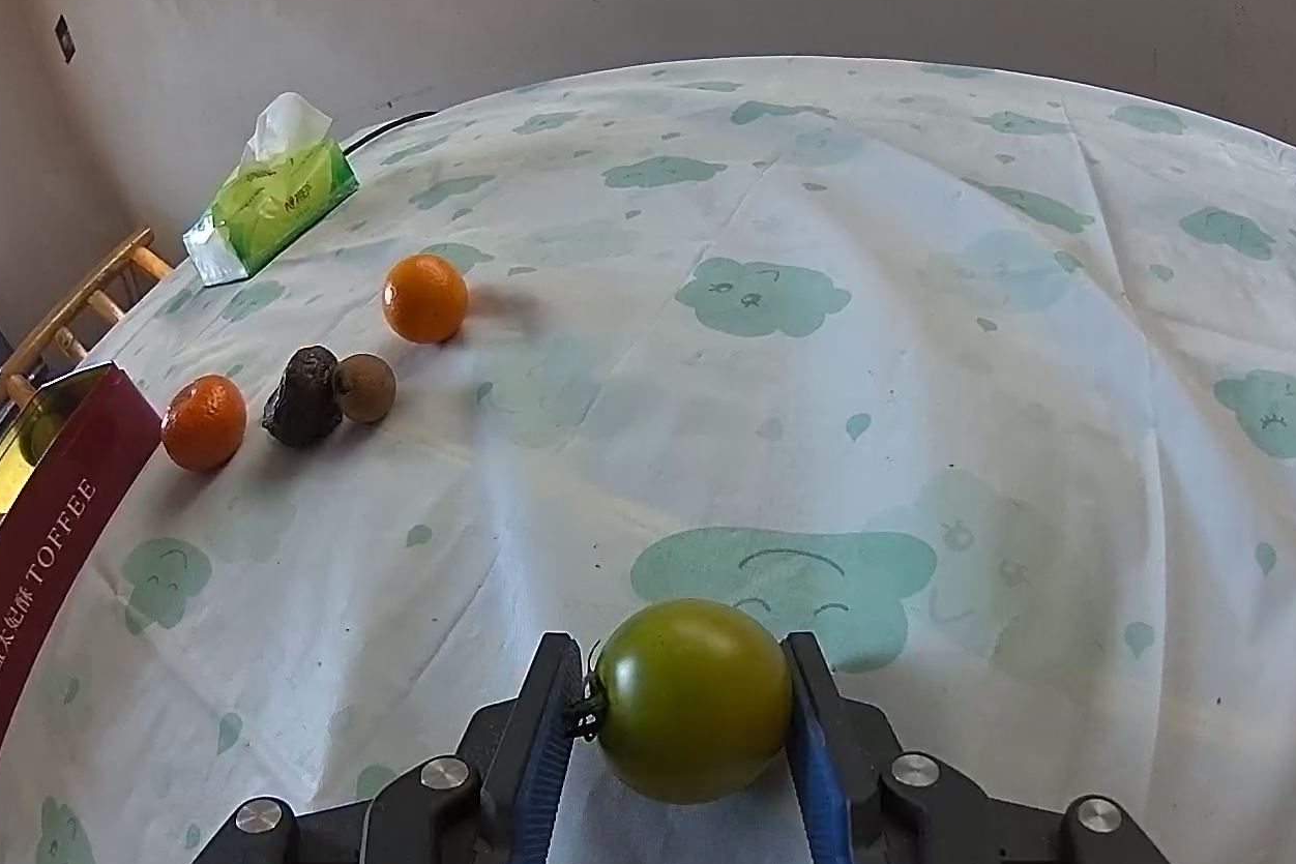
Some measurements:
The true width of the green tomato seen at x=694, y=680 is 3.0 cm.
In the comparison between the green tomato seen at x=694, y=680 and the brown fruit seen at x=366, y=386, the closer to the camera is the green tomato.
